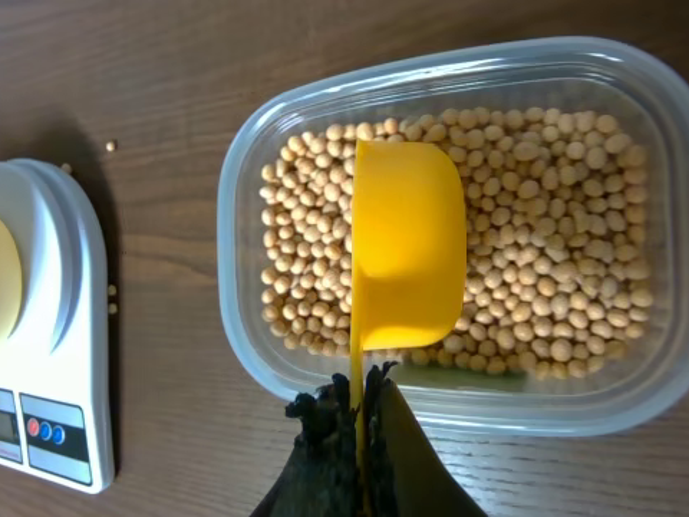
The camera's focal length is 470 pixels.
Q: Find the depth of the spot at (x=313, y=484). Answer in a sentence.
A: I'd say 6 centimeters.
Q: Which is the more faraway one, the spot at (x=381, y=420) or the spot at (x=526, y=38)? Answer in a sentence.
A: I'd go with the spot at (x=526, y=38).
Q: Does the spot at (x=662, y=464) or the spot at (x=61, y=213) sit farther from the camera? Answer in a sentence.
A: I think the spot at (x=61, y=213).
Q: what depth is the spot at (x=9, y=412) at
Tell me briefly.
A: Looks like 33 centimeters.
